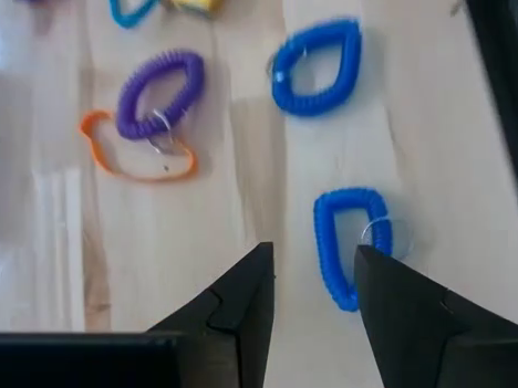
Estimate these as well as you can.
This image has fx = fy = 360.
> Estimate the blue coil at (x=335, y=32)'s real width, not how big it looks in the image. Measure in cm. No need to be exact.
4 cm
